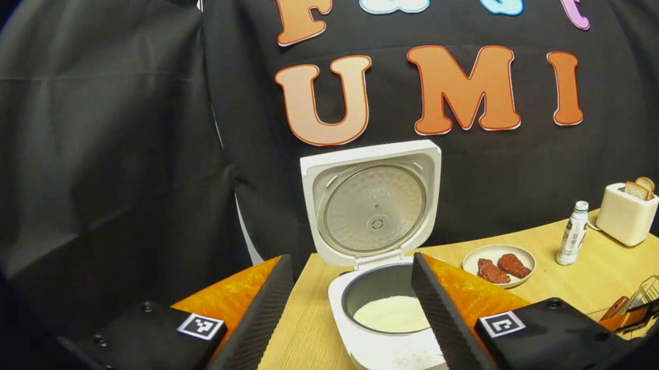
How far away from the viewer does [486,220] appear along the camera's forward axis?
2.443ft

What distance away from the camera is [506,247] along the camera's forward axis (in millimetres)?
604

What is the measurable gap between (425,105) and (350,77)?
0.263m

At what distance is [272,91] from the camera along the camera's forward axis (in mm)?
854

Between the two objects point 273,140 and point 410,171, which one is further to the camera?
point 273,140

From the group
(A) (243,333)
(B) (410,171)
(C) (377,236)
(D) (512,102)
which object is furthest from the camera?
(D) (512,102)

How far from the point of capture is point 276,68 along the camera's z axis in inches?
31.85

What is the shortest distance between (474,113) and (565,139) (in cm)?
37.0

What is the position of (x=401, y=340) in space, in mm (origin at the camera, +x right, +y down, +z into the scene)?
(96, 259, 292)

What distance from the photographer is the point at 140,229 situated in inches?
22.10

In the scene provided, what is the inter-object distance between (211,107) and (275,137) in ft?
1.043

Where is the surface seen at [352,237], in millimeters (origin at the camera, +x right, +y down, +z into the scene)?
(43, 118, 484)

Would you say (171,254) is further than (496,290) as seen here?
Yes

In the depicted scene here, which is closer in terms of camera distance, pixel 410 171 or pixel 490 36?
pixel 410 171

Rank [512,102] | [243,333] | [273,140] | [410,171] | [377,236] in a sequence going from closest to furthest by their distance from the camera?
[243,333] → [410,171] → [377,236] → [512,102] → [273,140]

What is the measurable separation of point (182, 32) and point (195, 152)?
21.47 inches

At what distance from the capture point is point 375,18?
0.647 metres

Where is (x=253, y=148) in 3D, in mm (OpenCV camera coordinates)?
(-300, -156, 964)

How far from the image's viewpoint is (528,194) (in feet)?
2.191

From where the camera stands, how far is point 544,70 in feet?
1.686

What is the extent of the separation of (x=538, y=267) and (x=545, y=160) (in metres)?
0.401

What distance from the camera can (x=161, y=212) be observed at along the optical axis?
650 mm

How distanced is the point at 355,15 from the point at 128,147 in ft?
2.768
